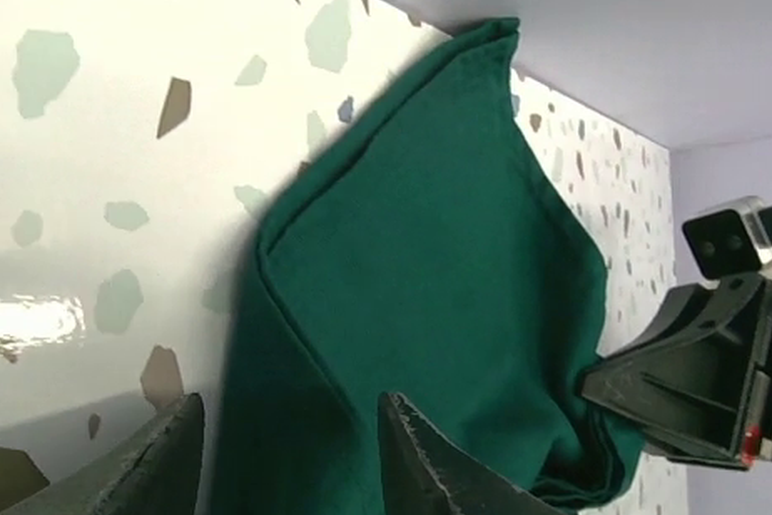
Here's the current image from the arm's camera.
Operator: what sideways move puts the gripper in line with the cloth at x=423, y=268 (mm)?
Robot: 46 right
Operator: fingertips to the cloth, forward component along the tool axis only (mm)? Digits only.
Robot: 95
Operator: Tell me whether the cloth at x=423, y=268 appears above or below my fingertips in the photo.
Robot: above
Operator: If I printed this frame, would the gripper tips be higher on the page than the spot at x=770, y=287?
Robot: no
